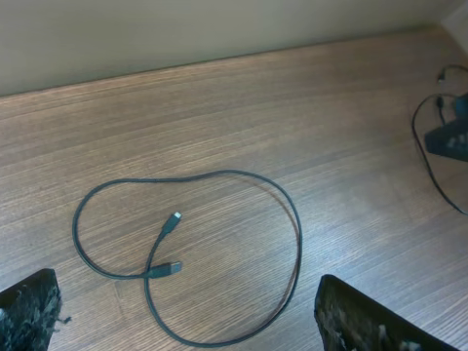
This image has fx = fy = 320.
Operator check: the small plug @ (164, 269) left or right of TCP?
left
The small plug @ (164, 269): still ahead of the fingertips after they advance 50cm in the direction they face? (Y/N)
N
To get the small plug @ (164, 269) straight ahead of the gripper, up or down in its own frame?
down
